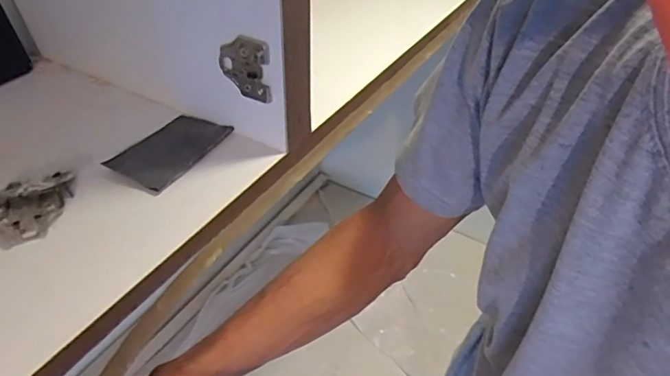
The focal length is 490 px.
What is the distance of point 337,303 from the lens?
0.438 metres

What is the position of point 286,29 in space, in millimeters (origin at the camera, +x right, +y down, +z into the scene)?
(-37, -121, 377)

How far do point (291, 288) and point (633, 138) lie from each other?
12.02 inches

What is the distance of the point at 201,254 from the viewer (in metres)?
0.377

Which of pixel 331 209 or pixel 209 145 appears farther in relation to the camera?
pixel 331 209

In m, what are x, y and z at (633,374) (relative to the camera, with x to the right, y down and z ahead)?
(0.138, 0.086, 0.228)

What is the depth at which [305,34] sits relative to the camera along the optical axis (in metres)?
0.401

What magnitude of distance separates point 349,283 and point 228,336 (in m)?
0.114

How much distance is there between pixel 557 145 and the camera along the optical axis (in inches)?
9.42

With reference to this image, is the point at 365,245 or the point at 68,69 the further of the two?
the point at 68,69

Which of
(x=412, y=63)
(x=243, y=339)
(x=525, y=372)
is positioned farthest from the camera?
(x=412, y=63)

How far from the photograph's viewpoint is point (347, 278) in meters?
0.439

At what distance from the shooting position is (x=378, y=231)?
440 mm

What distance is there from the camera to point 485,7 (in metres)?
0.302

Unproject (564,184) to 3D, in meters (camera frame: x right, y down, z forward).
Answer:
(0.117, -0.002, 0.250)

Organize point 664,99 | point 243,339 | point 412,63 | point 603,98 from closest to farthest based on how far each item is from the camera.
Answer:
point 664,99 < point 603,98 < point 243,339 < point 412,63

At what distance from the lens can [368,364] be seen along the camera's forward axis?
3.222 ft

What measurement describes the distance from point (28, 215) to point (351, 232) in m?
0.257

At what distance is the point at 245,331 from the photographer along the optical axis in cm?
42.0

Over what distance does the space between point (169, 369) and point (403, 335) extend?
68.5 centimetres

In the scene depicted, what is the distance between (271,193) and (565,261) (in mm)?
262

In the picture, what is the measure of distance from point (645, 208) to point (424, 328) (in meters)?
0.864

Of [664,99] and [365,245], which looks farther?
[365,245]
